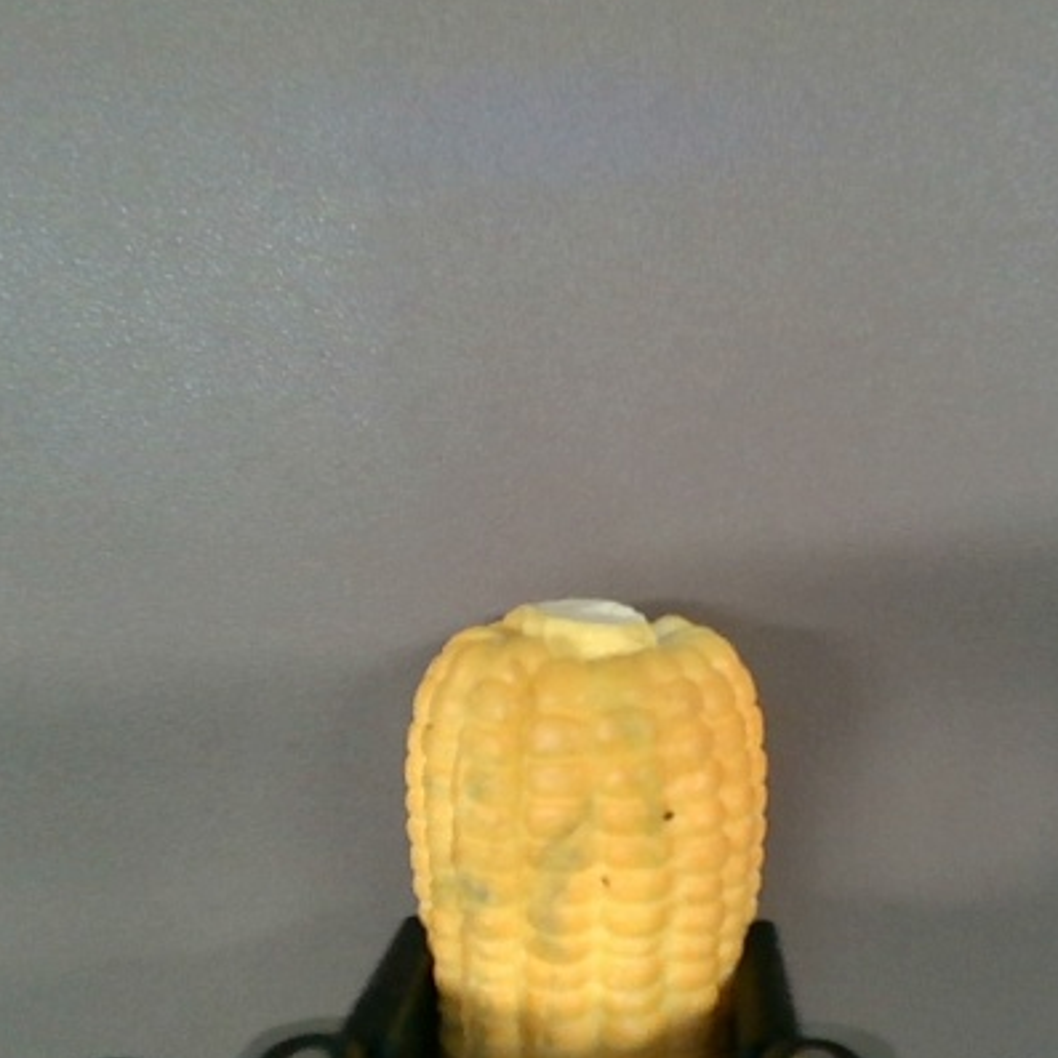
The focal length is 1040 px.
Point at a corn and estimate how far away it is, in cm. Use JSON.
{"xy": [587, 768], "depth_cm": 12.6}
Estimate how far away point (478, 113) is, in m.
0.15
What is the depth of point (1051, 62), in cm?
15.0
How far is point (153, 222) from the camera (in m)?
0.16
